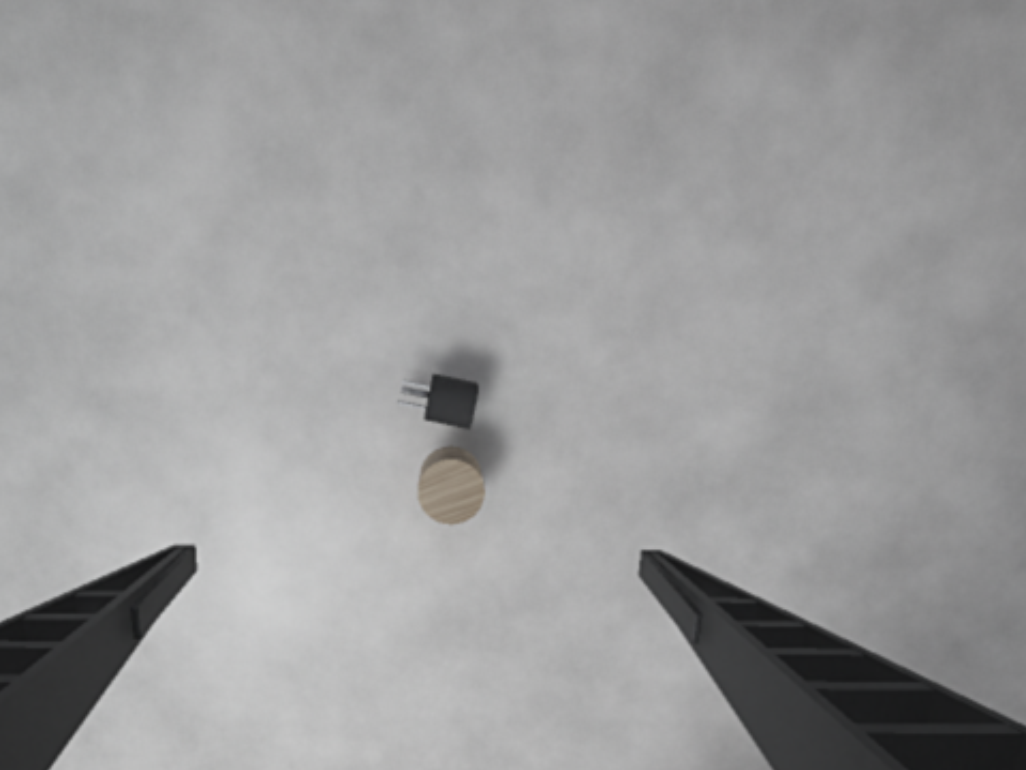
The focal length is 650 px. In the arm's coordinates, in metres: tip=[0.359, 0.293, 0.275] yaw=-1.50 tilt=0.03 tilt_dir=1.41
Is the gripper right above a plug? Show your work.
Plug: pixel (445, 401)
Where the gripper would land: (435, 393)
Gap right in the picture ≈ 0.006 m
Gap up in the picture ≈ -0.004 m
Picture right, in the arm's axes = (cos(yaw), sin(yaw)) = (cos(-1.50), sin(-1.50)) = (0.071, -0.997)
Picture up, in the arm's axes = (-sin(yaw), cos(yaw)) = (0.997, 0.071)
Move = gap right · picture right + gap up · picture up = 0.006 · (0.071, -0.997) + (-0.004) · (0.997, 0.071) = (-0.004, -0.006) m
New position = tip + move = (0.359, 0.293) + (-0.004, -0.006) = (0.355, 0.287) m
Distance to move = √((-0.004)² + (-0.006)²) = 0.007 m
Lined up (within 0.02 m)? 0.007 < 0.02, so yes
